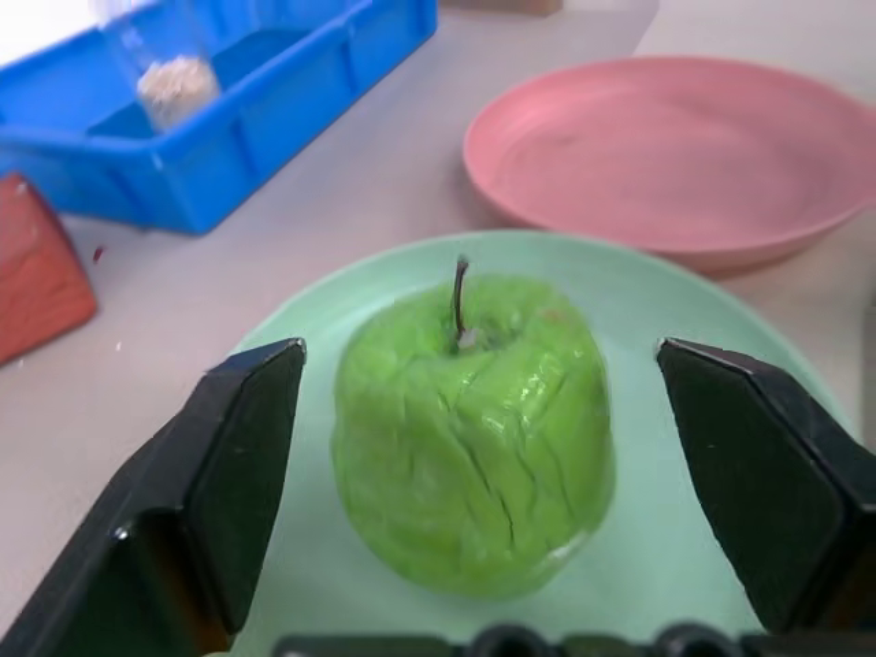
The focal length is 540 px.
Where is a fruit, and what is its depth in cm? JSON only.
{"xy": [472, 455], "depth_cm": 9.5}
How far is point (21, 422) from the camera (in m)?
0.216
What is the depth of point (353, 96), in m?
0.389
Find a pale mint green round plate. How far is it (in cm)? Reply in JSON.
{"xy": [609, 585], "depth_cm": 12.6}
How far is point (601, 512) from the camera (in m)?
0.114
